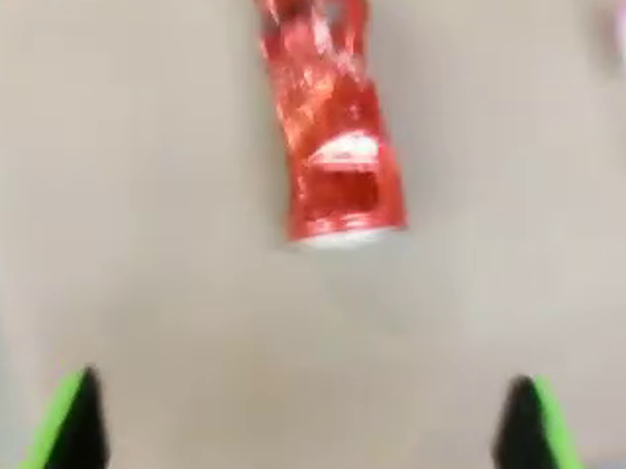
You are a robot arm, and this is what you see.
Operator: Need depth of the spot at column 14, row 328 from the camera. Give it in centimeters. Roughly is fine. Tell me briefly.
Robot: Roughly 33 centimeters.
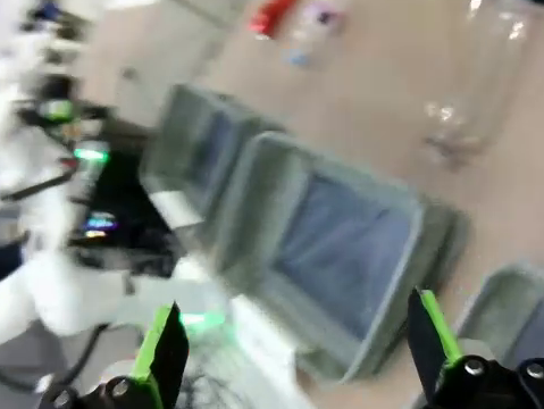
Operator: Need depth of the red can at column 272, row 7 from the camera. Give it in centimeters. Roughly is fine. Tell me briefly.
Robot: Roughly 78 centimeters.
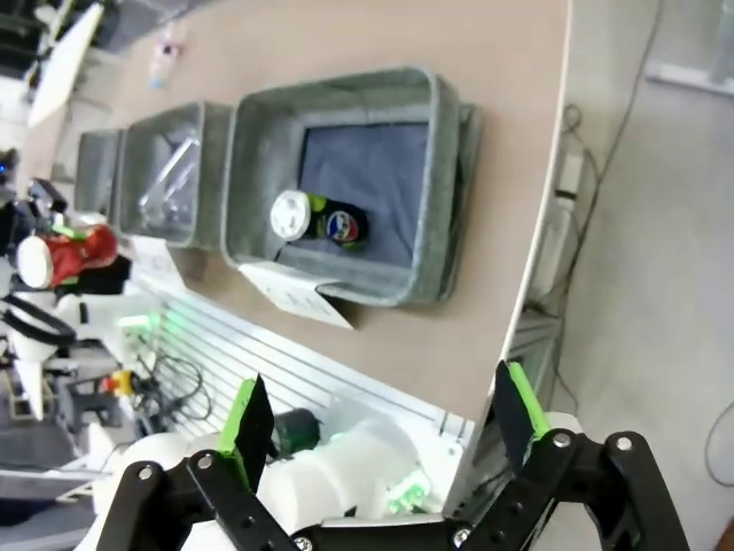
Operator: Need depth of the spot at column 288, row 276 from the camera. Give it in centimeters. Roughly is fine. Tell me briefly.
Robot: Roughly 45 centimeters.
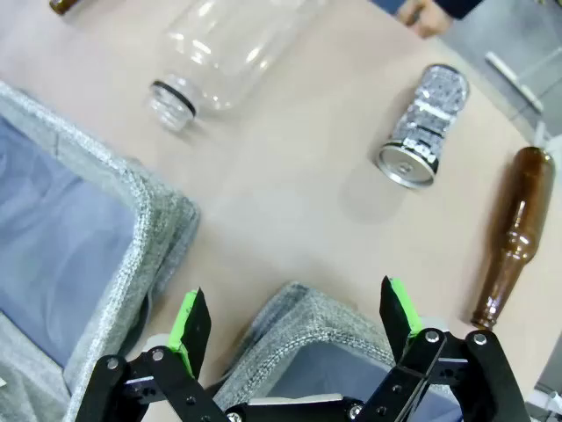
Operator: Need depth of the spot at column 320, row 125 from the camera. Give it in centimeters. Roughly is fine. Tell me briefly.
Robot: Roughly 26 centimeters.
